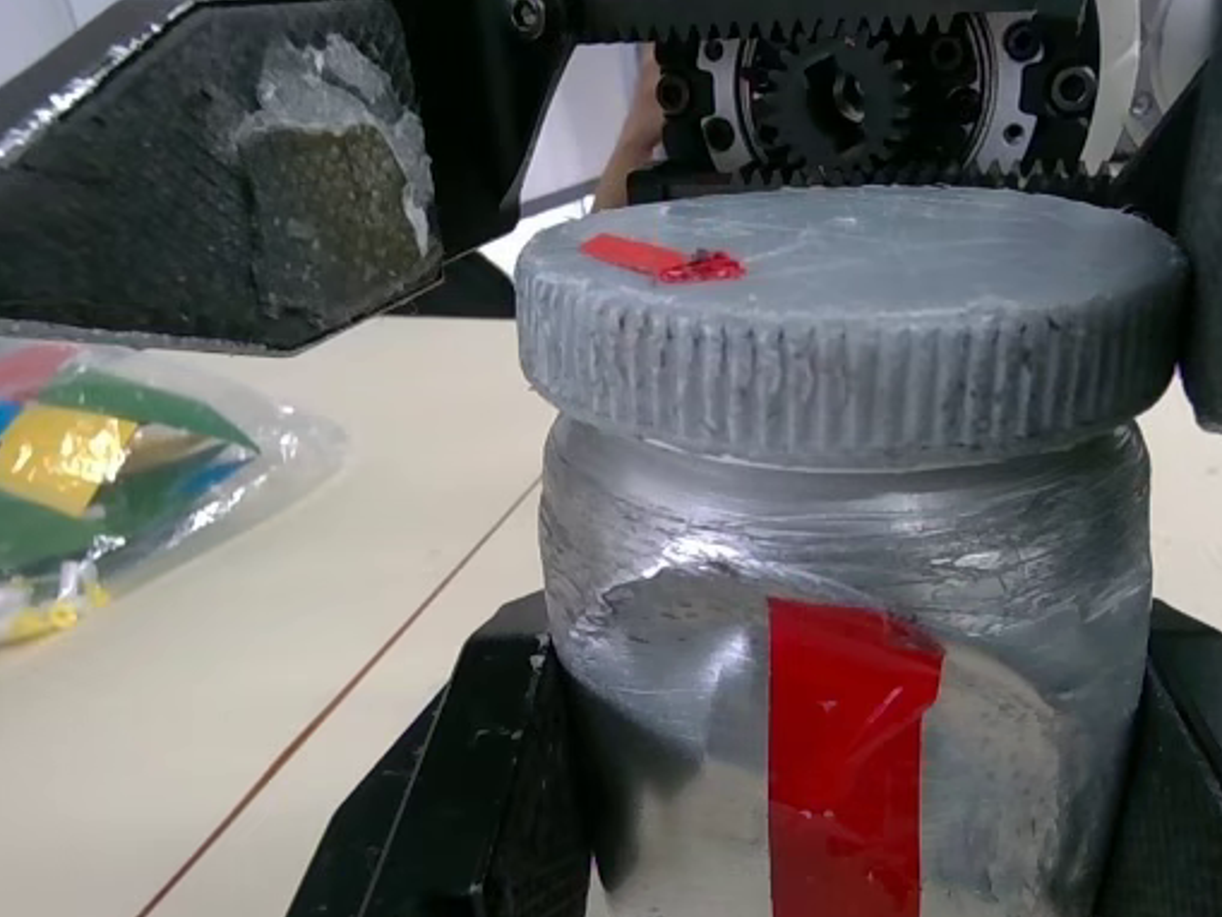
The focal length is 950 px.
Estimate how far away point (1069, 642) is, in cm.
6.3
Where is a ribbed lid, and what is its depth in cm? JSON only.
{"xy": [903, 325], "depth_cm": 5.3}
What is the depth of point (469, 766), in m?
0.066
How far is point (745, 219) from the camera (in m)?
0.077
